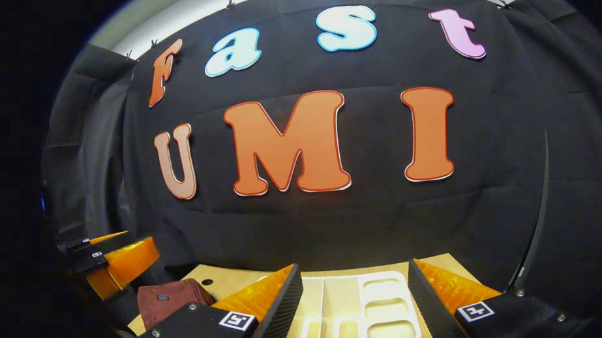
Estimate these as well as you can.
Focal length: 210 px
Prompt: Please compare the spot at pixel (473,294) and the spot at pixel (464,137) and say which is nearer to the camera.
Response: the spot at pixel (473,294)

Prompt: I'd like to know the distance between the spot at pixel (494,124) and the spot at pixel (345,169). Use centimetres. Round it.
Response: 56 cm

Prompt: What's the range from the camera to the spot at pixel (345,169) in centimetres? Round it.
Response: 57 cm

